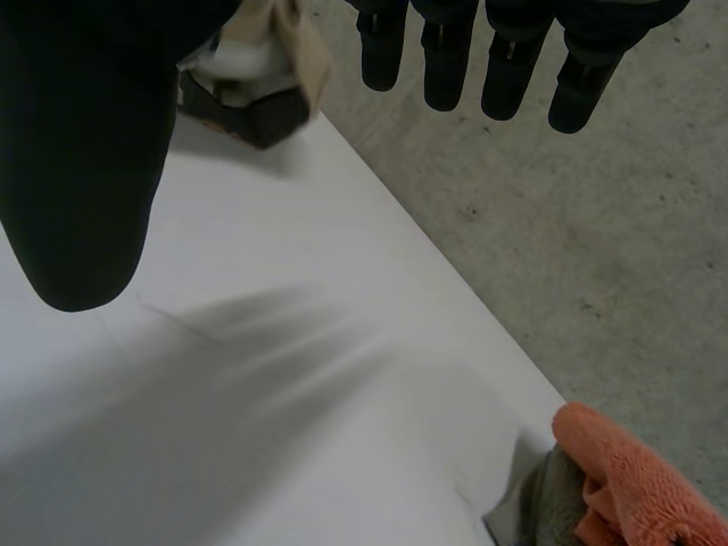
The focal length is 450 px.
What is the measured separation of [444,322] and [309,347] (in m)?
0.23

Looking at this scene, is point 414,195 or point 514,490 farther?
point 414,195

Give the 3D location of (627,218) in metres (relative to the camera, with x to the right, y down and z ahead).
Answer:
(0.345, -0.065, 0.575)

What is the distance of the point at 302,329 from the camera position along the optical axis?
0.971ft

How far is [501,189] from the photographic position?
64.0 cm

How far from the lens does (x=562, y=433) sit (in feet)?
1.13

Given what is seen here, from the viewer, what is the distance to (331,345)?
1.009 feet

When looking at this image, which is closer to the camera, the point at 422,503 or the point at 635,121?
the point at 422,503

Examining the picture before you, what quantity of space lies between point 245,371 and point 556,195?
1.709ft

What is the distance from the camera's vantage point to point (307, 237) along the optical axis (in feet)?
1.28

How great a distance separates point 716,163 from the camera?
529mm

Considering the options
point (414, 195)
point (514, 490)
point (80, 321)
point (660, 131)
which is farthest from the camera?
point (414, 195)

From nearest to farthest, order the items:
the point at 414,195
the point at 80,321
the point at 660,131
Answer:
the point at 80,321 < the point at 660,131 < the point at 414,195

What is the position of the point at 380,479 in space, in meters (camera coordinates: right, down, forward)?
(0.012, 0.119, 0.254)

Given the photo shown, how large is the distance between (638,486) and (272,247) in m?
0.27

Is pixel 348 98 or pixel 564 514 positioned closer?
pixel 564 514

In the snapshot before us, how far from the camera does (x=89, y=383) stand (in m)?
0.17

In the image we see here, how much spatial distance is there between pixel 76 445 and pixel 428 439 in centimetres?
22.4

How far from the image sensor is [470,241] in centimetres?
66.7

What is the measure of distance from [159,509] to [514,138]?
60.9 cm

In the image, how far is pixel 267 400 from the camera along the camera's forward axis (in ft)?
0.77

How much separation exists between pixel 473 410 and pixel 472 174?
0.38 metres

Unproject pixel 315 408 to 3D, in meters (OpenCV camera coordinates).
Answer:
(-0.025, 0.079, 0.255)
